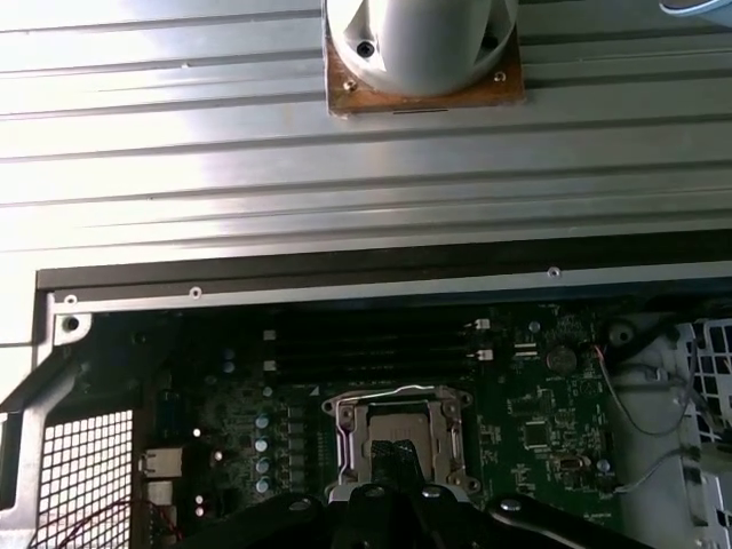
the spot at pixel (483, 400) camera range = 30.9 centimetres.
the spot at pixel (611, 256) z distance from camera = 17.2 centimetres.
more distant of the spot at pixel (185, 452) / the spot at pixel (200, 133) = The spot at pixel (200, 133).
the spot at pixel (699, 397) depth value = 30.3 centimetres.
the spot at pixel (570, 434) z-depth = 30.3 centimetres.
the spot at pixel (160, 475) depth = 27.8 centimetres.
